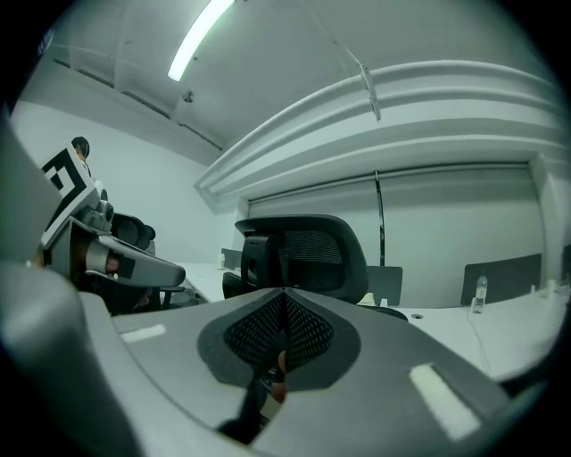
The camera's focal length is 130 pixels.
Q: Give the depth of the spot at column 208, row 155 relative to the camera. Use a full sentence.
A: The camera sees the spot at column 208, row 155 at a depth of 2.29 m.
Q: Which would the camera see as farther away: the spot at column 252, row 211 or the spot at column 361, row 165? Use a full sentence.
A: When the spot at column 252, row 211 and the spot at column 361, row 165 are compared by camera distance, the farther is the spot at column 252, row 211.
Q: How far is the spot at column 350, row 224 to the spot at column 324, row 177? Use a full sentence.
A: The distance separating the spot at column 350, row 224 and the spot at column 324, row 177 is roughly 0.53 m.
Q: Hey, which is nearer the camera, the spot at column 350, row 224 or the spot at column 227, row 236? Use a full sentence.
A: Out of the spot at column 350, row 224 and the spot at column 227, row 236, closest to the camera is the spot at column 350, row 224.
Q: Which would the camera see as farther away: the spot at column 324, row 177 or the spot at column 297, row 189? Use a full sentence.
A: Comparing how far the spot at column 324, row 177 and the spot at column 297, row 189 are from the camera, the farther is the spot at column 297, row 189.
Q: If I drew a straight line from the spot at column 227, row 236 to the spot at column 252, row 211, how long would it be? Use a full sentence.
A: The distance separating the spot at column 227, row 236 and the spot at column 252, row 211 is roughly 0.55 m.
